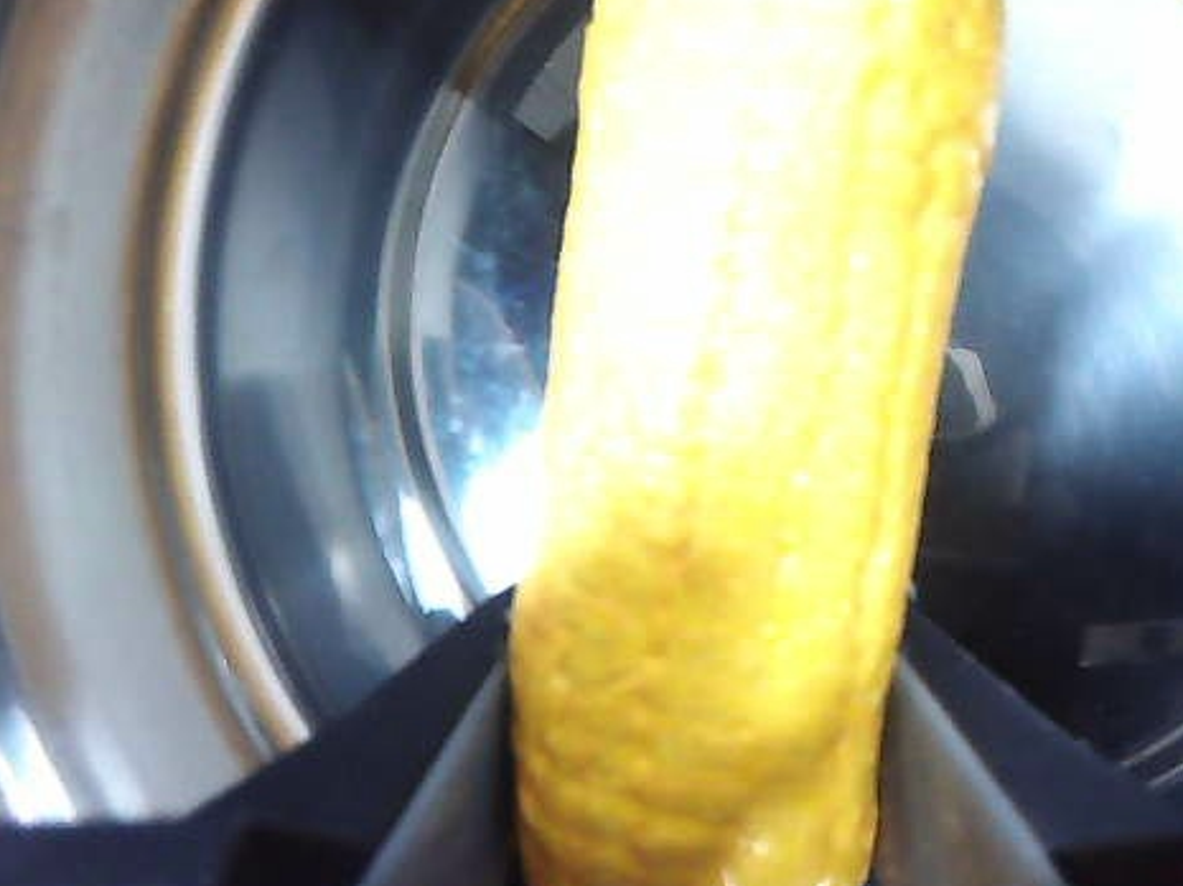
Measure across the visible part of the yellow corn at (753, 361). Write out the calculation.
Real size ≈ 3.5 cm
Endpoints: (552, 336), (938, 385)
Size in pixels = √((938 − 552)² + (385 − 336)²) = 389 px
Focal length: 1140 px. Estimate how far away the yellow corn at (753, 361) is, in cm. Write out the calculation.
Depth = focal length × real size ÷ size in pixels = 1140 × 3.5 ÷ 389 = 10.3 cm
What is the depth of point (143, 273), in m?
0.153
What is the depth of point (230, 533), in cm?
15.1
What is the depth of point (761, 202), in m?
0.097
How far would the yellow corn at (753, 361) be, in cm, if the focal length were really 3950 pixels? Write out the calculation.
Depth = focal length × real size ÷ size in pixels = 3950 × 3.5 ÷ 389 = 35.5 cm
